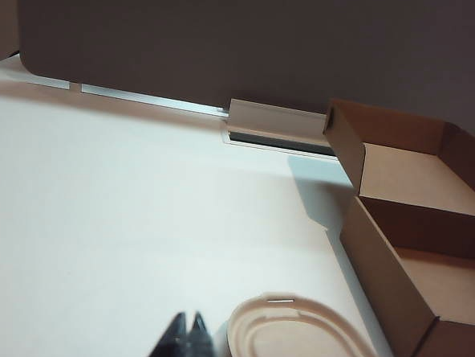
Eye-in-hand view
Prompt: Based on this wrist cam shot, is the lid located at (281, 333) left of where the TCP is now? Return JSON.
Response: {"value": false}

Prompt: How far does the hand have to reach forward to get level with the lid located at (281, 333), in m? Return JSON.
Response: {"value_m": 0.141}

Prompt: You're trying to reach the box located at (408, 234). Move left or right? Return JSON.
Response: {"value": "right"}

Prompt: How much approach distance remains between the fingertips and the box located at (408, 234), in m? Return JSON.
Response: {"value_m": 0.305}

Prompt: Is moving up or moving down in the wrist cam view what aims the gripper at the lid located at (281, 333)? Return JSON.
Response: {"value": "down"}

